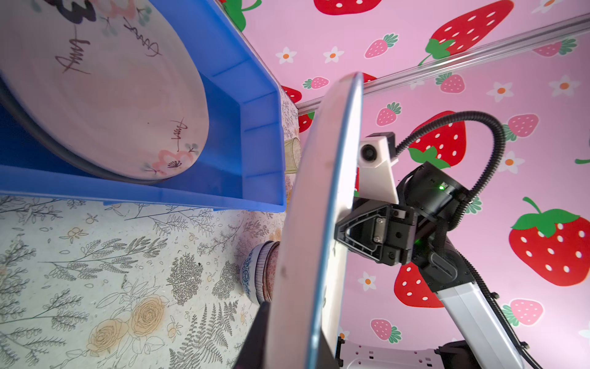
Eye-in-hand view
Tell me: the pale floral plate at pixel x=111, y=95 or the spot at pixel x=468, y=133, which is nearer the camera?
The pale floral plate at pixel x=111, y=95
What's farther from the viewpoint: the spot at pixel x=218, y=202 or the spot at pixel x=412, y=45?
The spot at pixel x=412, y=45
What is the distance between the camera and the spot at pixel x=493, y=182?
24.5 in
